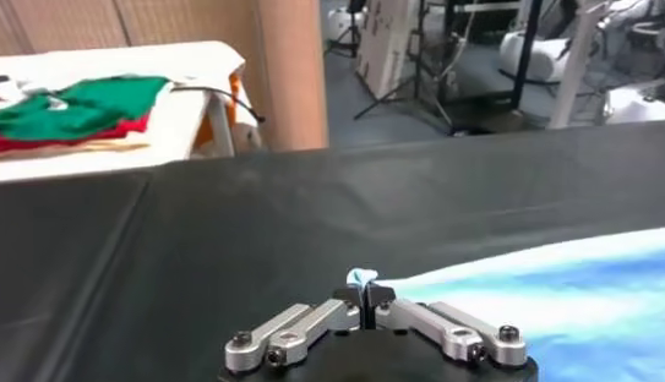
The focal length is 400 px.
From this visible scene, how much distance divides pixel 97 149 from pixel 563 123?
1.832m

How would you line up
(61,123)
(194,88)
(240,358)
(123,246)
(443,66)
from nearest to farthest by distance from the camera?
(240,358), (123,246), (61,123), (194,88), (443,66)

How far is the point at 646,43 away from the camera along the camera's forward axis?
2.651 m

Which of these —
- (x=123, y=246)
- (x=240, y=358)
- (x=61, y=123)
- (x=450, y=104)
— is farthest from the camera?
(x=450, y=104)

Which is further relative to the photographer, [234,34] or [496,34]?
[496,34]

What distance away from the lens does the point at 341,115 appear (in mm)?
2483

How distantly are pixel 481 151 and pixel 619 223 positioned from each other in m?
0.171

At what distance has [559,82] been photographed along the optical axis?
2684 millimetres

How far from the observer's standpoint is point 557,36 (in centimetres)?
277.5

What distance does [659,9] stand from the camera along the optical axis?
1693 millimetres

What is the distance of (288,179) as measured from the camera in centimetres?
47.1

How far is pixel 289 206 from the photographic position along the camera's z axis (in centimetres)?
43.0

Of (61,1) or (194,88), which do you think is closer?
(194,88)

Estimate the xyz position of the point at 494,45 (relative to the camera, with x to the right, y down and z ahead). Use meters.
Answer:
(1.426, -1.276, 3.497)

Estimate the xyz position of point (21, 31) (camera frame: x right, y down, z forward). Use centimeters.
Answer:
(-121.1, -62.1, 160.9)

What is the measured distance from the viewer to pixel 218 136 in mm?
1059

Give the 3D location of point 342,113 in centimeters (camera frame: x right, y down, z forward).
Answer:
(6.3, -48.3, 251.6)

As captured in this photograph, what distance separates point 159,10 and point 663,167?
1.560 meters

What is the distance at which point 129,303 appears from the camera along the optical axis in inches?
13.23

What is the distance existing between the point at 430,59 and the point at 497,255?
2129mm

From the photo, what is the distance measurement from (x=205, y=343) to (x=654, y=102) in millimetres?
2162

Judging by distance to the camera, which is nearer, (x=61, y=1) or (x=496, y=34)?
(x=61, y=1)

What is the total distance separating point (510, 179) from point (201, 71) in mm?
633
